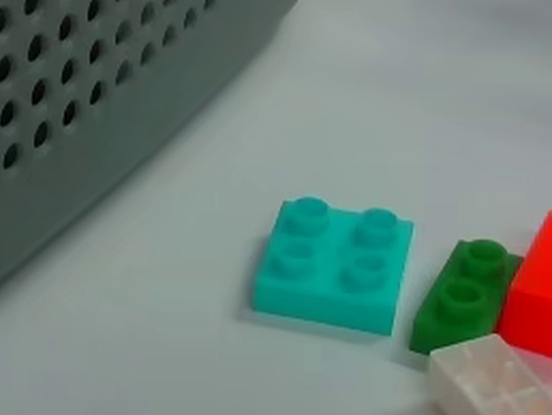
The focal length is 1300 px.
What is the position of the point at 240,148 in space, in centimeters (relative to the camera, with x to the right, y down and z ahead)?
(-0.9, -1.6, 34.7)

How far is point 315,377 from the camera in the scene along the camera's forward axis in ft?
0.915

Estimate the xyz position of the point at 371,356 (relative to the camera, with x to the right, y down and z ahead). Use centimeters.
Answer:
(2.1, 3.2, 28.6)

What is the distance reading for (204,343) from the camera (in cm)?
28.5

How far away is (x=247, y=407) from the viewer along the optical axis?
0.270 m

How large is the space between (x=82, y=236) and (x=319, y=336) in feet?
0.211

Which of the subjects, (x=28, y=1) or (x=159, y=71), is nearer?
(x=28, y=1)

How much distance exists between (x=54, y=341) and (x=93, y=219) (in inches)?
1.74

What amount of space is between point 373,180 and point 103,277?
0.258ft

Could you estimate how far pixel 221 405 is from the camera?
27.0cm

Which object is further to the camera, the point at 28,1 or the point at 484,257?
the point at 484,257

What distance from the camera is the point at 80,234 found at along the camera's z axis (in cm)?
31.2

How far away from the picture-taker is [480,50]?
1.301 ft

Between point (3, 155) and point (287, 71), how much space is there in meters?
0.133

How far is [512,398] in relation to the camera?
0.259 meters

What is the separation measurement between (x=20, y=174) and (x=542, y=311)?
0.374ft

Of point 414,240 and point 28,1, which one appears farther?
point 414,240

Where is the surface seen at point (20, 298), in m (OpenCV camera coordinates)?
(-0.058, 0.021, 0.292)

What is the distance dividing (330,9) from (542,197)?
0.106 meters

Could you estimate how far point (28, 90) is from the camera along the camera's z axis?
0.867 feet

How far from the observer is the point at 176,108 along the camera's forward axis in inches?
13.07
